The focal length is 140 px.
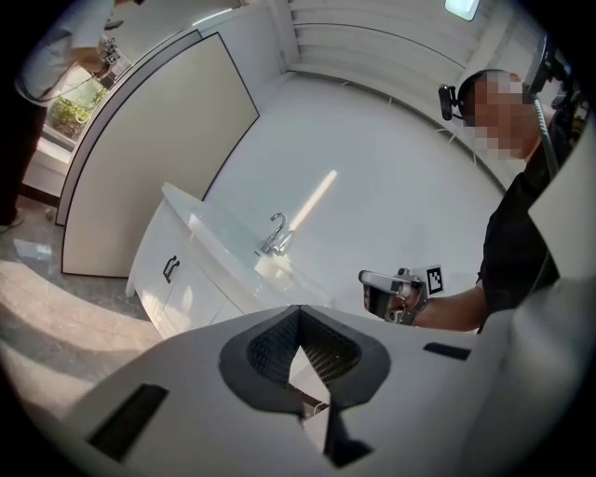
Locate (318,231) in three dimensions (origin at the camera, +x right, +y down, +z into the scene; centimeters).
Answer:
(13.1, -4.4, 91.0)

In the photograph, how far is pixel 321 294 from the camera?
31.71 inches

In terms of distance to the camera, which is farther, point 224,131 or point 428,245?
point 224,131

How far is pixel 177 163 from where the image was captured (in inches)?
28.78

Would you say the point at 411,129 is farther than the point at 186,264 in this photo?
Yes

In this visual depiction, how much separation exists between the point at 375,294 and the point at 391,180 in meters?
0.97

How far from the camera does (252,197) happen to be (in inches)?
40.19

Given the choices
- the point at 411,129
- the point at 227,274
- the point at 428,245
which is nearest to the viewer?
the point at 227,274

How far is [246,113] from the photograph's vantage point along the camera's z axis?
102.6cm

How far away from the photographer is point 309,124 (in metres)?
1.07

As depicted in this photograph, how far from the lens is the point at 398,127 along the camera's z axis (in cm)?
95.8

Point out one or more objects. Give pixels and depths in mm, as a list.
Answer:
- cabinet [178, 290]: 470 mm

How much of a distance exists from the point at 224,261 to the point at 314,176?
0.85 m

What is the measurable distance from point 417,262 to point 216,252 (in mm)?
1130

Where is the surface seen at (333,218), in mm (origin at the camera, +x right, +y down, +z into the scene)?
(231, -131, 909)

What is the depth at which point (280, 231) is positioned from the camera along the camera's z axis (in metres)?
0.94

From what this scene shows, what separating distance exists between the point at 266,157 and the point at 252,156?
138 mm

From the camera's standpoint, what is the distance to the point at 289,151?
104.6 centimetres
